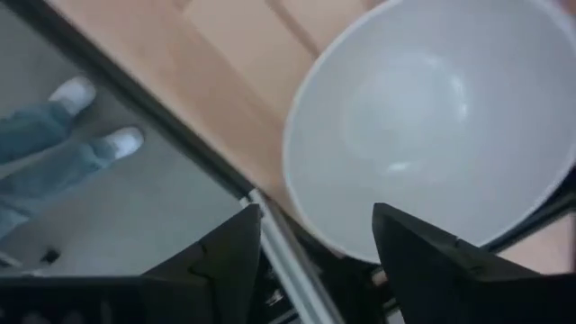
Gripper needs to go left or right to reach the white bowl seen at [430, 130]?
Right
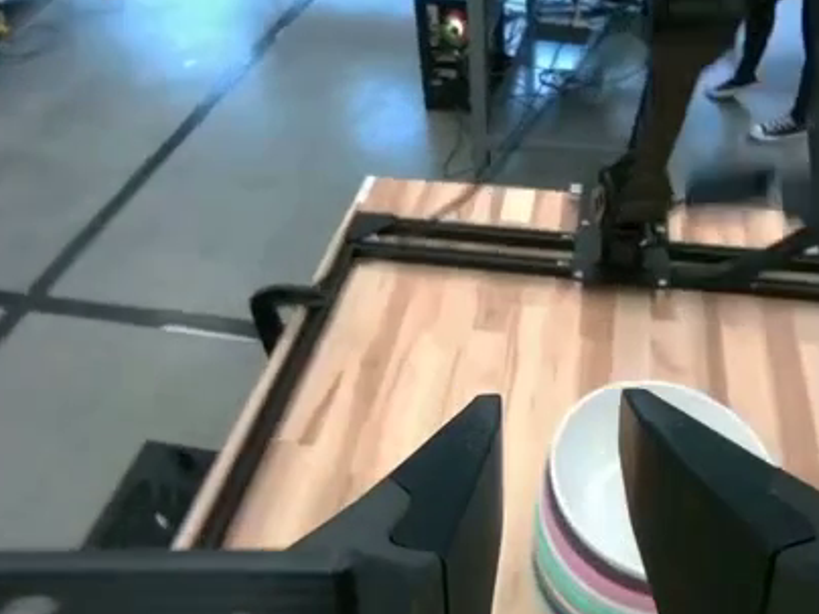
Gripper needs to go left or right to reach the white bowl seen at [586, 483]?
Right
